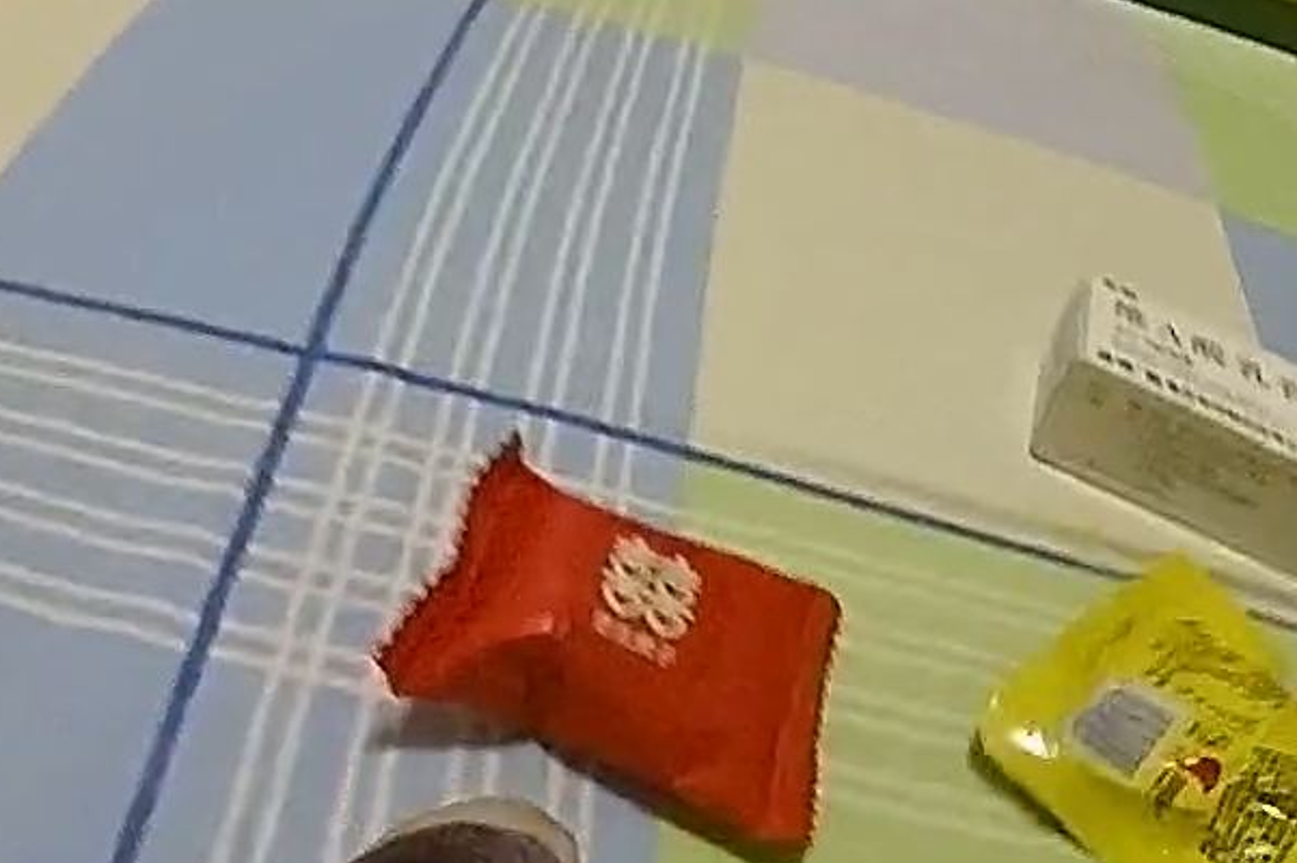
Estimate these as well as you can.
Input: In top-left-origin pixel coordinates, would checking whether the y of the red packet located at 613,652 exceeds the y of the yellow packet located at 1285,803 return true?
Output: no
Input: With the camera looking straight north, which compass direction, west or east, leads from the red packet located at 613,652 toward the yellow packet located at 1285,803?
Output: east
Input: Which of the two gets the larger horizontal pixel coordinate, the red packet located at 613,652 or the yellow packet located at 1285,803?
Output: the yellow packet
